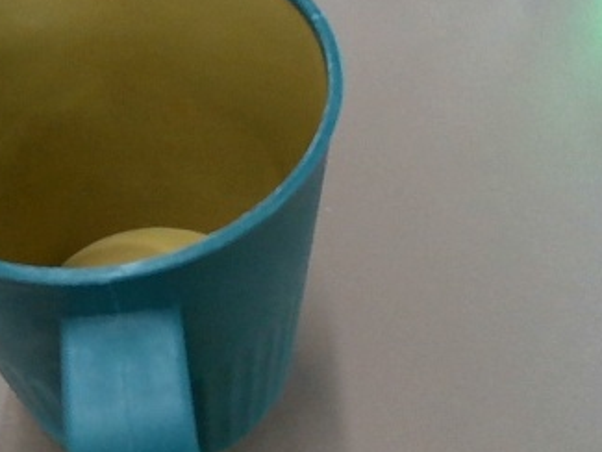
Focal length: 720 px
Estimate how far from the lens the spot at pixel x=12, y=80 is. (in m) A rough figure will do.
Seen from the camera, the spot at pixel x=12, y=80 lies at a depth of 0.14 m.
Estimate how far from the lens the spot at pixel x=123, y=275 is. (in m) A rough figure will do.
Seen from the camera, the spot at pixel x=123, y=275 lies at a depth of 0.09 m.
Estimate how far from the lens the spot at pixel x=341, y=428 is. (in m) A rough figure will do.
Seen from the camera, the spot at pixel x=341, y=428 lies at a depth of 0.20 m.
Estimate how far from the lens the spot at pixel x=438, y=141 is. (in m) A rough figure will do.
Seen from the camera, the spot at pixel x=438, y=141 lies at a depth of 0.32 m.
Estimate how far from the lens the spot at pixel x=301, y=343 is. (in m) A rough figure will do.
Seen from the camera, the spot at pixel x=301, y=343 lies at a depth of 0.22 m.
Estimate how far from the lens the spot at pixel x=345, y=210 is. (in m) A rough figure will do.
Seen from the camera, the spot at pixel x=345, y=210 lies at a depth of 0.27 m.
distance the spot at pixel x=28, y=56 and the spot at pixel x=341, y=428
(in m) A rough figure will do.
A string stretched from the spot at pixel x=28, y=56 to the spot at pixel x=341, y=428 would measure 0.12 m.
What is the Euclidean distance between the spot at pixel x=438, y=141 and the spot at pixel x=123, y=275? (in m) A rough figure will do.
In the real scene, the spot at pixel x=438, y=141 and the spot at pixel x=123, y=275 are separated by 0.25 m, point to point.
